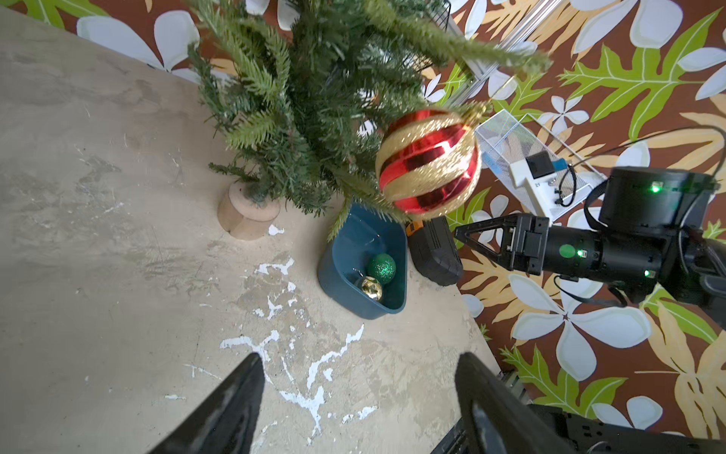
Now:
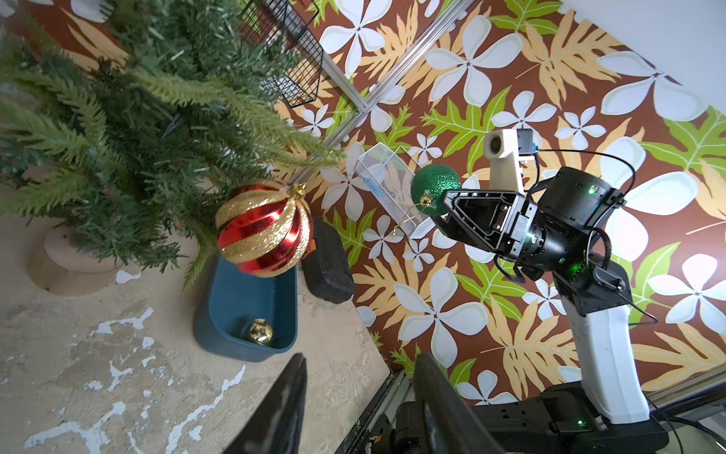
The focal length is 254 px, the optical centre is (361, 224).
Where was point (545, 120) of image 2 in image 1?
out of view
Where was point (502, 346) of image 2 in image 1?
[674, 371]
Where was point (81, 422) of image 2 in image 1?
[252, 339]
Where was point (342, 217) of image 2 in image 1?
hidden
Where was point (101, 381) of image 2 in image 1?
[262, 310]
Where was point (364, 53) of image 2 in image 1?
[489, 8]
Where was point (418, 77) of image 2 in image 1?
[557, 26]
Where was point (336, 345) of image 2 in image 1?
[443, 327]
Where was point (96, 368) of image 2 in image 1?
[260, 299]
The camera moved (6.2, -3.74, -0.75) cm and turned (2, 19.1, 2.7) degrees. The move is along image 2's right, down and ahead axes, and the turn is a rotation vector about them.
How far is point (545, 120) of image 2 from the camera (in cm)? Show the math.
Same point in image 1: out of view, so can't triangulate
Estimated depth ≈ 66.7 cm
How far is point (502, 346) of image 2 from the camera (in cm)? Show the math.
Same point in image 1: (674, 371)
Lens distortion: small, but non-square pixels can throw off triangulation
Estimated depth ≈ 68.0 cm
